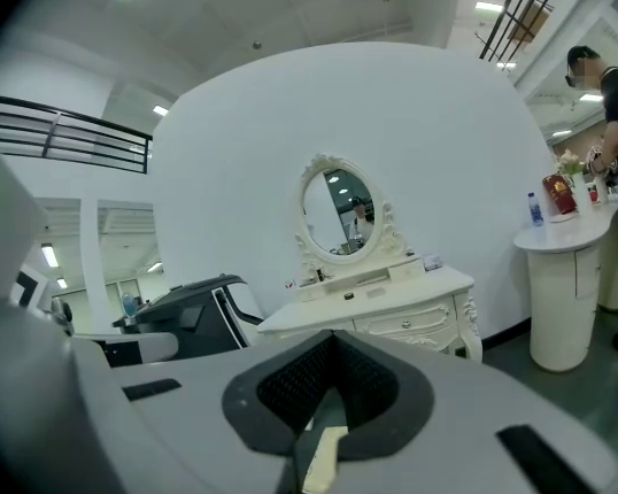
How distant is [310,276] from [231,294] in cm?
50.8

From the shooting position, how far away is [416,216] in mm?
889

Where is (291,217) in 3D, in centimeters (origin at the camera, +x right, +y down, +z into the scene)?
(-12.3, -19.9, 117.4)

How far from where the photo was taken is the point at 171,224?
1691 millimetres

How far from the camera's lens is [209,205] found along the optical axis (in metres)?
1.447

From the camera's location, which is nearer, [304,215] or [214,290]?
[214,290]

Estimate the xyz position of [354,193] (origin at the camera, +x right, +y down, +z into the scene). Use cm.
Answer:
(29.4, -35.4, 108.5)

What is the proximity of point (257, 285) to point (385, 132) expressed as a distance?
139.3 centimetres

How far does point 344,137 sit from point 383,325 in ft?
3.715

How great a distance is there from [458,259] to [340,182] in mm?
896

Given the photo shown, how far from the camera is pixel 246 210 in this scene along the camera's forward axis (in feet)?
4.263

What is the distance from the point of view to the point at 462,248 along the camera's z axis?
2.584 feet

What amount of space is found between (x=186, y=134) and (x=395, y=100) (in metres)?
2.090

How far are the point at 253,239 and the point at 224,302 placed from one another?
1.709 feet

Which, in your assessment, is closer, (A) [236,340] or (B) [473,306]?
(B) [473,306]

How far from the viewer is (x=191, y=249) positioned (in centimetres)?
156.8

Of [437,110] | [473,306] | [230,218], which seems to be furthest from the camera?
[230,218]

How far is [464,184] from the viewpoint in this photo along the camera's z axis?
76.6 centimetres

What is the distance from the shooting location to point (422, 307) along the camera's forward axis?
54.2cm

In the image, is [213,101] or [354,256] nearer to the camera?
[354,256]

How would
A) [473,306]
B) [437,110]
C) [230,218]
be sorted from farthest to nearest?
[230,218]
[437,110]
[473,306]

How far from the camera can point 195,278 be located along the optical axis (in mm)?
1557

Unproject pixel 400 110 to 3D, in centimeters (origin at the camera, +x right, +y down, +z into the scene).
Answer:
(58.6, -92.2, 88.4)
